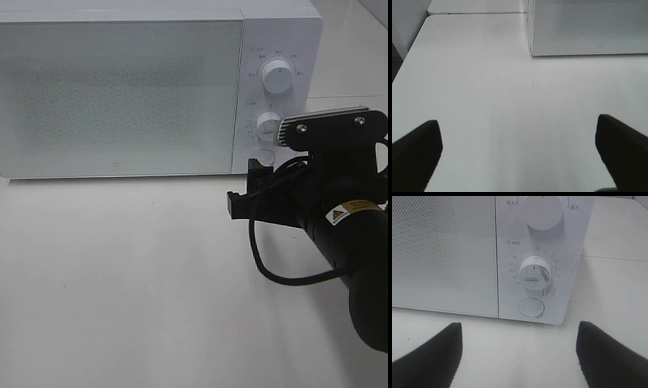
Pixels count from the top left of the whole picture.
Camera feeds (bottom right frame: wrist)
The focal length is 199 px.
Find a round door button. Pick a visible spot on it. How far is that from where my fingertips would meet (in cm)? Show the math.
Where the fingertips would meet: at (520, 336), depth ≈ 12.0 cm
Round door button: at (531, 307), depth ≈ 27.6 cm
Ahead = object depth − fingertip depth = 27.6 − 12.0 = 15.6 cm
Right of the fingertips ≈ 1.6 cm
Down from the fingertips ≈ 0.1 cm
Total distance = √(ahead² + right² + down²) = √(15.6² + 1.6² + 0.1²) = 15.7 cm
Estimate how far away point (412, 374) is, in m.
0.067
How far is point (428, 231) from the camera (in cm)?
22.6
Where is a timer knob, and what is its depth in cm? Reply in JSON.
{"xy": [535, 272], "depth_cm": 21.9}
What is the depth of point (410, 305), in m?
0.302
